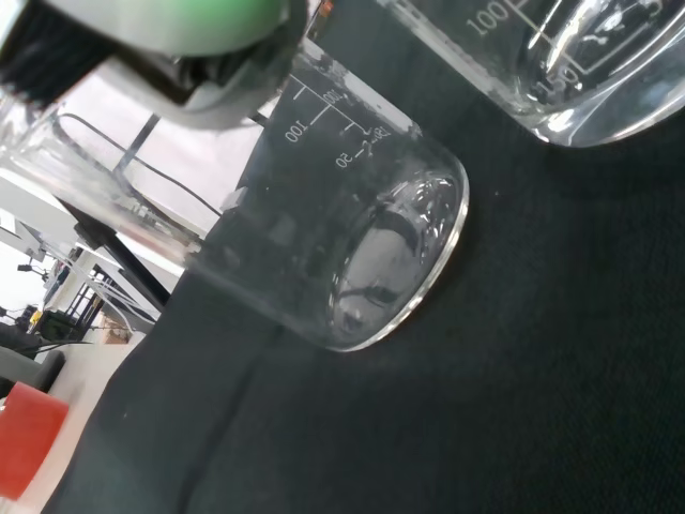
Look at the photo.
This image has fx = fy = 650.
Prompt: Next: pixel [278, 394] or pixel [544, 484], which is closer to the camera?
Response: Pixel [544, 484]

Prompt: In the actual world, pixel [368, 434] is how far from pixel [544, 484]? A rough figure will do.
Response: 5cm

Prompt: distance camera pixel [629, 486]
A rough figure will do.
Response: 9cm

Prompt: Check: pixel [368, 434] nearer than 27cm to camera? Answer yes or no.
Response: Yes

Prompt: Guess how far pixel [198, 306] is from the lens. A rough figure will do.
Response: 35cm

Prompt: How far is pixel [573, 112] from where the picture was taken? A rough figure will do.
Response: 13cm

